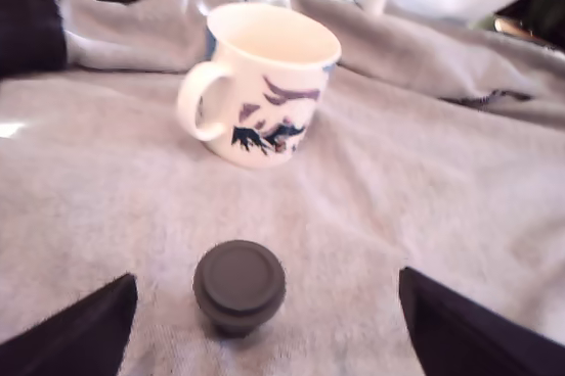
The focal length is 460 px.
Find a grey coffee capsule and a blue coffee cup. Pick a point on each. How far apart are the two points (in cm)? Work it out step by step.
Grey coffee capsule: pixel (240, 287), depth ≈ 17.7 cm
Blue coffee cup: pixel (263, 84), depth ≈ 25.5 cm
Gap in the image plane ≈ 9.4 cm
Depth gap = 25.5 − 17.7 = 7.8 cm
Total distance = √(gap in the image plane² + depth gap²) = √(9.4² + 7.8²) = 12.2 cm
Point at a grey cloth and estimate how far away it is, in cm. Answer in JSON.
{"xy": [408, 198], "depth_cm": 30.0}
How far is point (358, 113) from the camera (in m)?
0.372
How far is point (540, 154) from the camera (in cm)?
38.3
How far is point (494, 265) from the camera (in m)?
0.268
